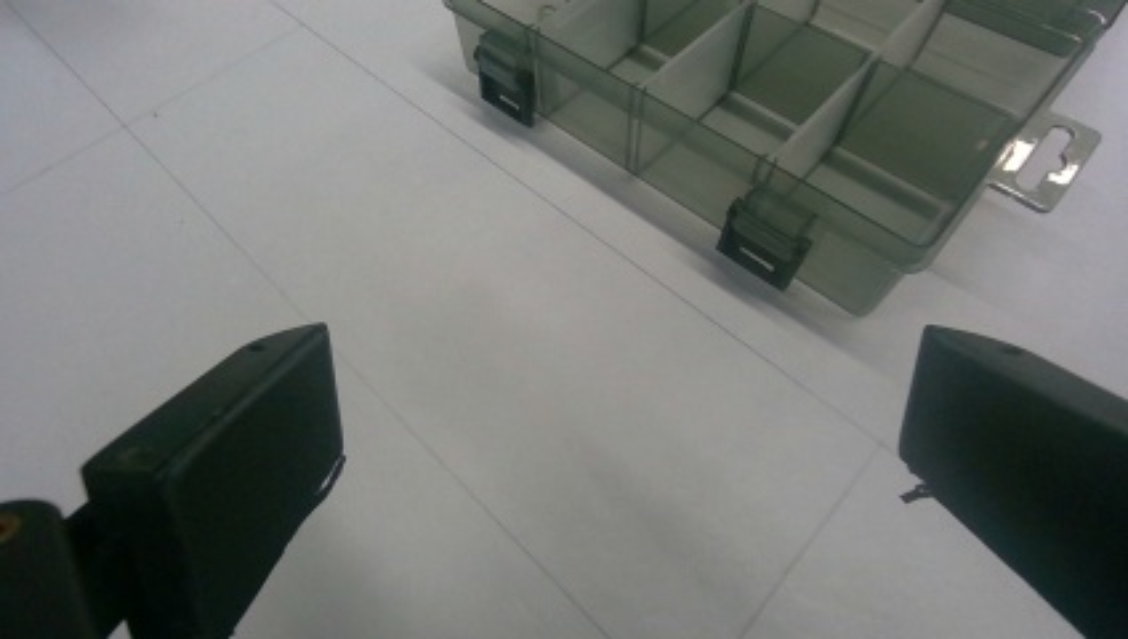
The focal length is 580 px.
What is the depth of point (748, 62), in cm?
22.4
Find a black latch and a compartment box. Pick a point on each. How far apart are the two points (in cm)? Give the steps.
Black latch: pixel (506, 83), depth ≈ 21.9 cm
Compartment box: pixel (823, 118), depth ≈ 18.2 cm
Difference in the image plane ≈ 10.7 cm
Depth difference = 21.9 - 18.2 = 3.7 cm
Total distance = √(difference in the image plane² + depth difference²) = √(10.7² + 3.7²) = 11.3 cm
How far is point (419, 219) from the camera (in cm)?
21.7
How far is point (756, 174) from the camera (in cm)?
17.3
